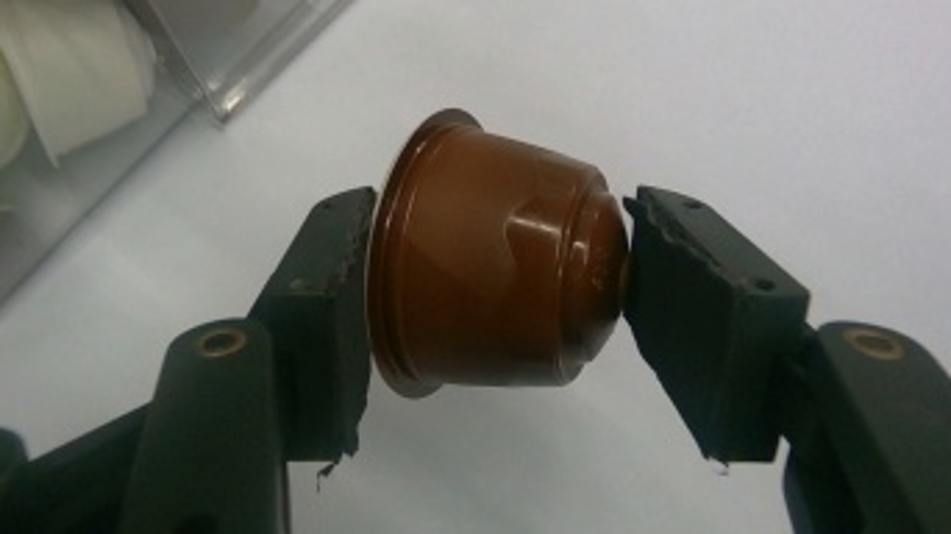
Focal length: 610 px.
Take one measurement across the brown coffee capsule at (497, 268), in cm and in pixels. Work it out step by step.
Real size ~ 3.9 cm
Edges: (497, 137), (497, 385)
Size in the image = 385 - 137 = 248 px
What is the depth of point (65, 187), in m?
0.185
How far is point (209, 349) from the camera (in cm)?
6.6
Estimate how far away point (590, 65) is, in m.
0.213
